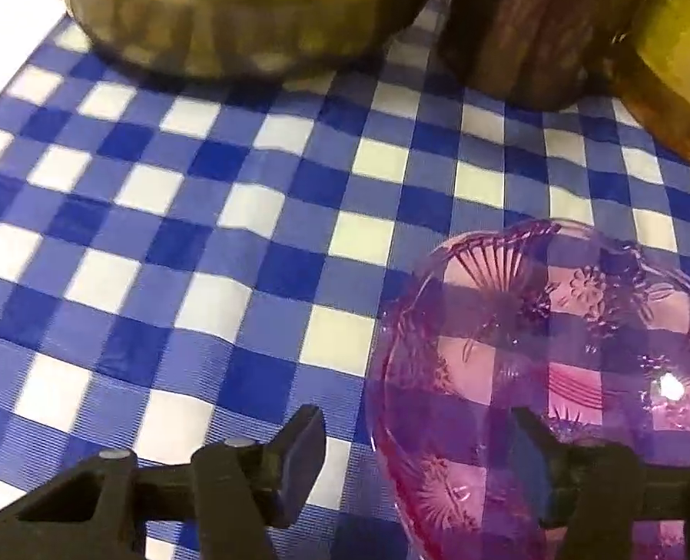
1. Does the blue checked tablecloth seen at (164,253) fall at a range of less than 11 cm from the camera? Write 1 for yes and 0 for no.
0
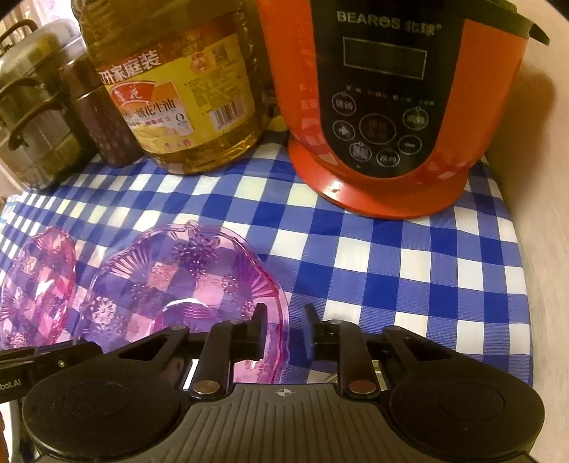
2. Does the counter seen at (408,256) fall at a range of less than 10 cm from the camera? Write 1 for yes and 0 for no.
0
